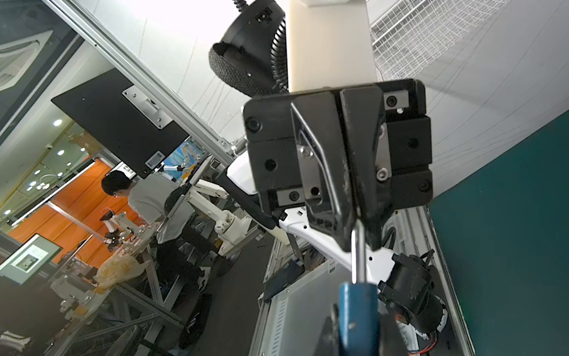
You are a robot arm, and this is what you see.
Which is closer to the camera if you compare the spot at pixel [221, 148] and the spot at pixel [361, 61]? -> It looks like the spot at pixel [361, 61] is nearer.
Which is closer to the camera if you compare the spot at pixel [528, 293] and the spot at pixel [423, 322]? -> It looks like the spot at pixel [528, 293] is nearer.
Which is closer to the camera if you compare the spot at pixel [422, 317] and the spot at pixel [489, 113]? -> It looks like the spot at pixel [422, 317] is nearer.
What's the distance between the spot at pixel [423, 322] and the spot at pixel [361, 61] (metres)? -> 0.495 metres or so.
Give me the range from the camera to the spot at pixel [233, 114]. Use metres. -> Maybe 0.775 metres.
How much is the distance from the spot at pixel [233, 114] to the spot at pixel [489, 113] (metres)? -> approx 0.595 metres
